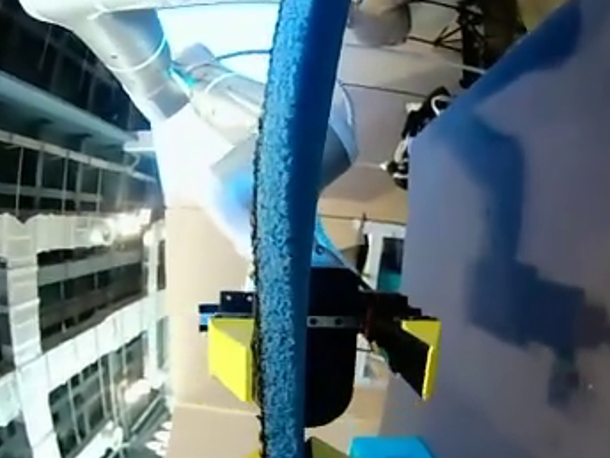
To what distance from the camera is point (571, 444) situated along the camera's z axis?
0.237m

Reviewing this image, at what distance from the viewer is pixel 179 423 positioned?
237.6 centimetres

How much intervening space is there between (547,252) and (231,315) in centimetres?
34.0

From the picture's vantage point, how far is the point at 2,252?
350.5 centimetres

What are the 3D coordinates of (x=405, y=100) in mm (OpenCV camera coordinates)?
(578, -769, 2062)

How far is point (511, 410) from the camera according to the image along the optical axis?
357mm

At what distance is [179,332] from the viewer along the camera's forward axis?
246.4 centimetres

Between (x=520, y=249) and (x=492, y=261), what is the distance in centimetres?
7.5

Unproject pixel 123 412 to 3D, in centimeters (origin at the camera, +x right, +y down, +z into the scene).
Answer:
(-363.7, 349.9, 614.0)

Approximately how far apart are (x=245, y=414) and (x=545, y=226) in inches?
105.04

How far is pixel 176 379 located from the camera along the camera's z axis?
2523 millimetres

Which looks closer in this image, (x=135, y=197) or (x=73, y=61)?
(x=73, y=61)

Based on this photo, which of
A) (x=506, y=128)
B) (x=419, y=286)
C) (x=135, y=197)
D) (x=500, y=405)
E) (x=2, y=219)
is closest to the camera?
(x=500, y=405)

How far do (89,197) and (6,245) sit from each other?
215.7 cm

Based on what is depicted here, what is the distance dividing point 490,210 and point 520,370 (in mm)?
234

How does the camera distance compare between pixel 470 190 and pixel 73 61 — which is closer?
pixel 470 190

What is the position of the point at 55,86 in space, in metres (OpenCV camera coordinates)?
(-3.553, -2.279, 4.339)

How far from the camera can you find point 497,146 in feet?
1.596

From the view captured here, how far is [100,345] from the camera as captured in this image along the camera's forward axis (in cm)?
541.0

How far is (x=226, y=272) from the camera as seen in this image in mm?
2362

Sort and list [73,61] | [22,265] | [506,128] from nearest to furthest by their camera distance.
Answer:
1. [506,128]
2. [22,265]
3. [73,61]

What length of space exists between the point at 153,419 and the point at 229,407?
5.365 metres

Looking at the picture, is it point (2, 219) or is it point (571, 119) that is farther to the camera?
point (2, 219)
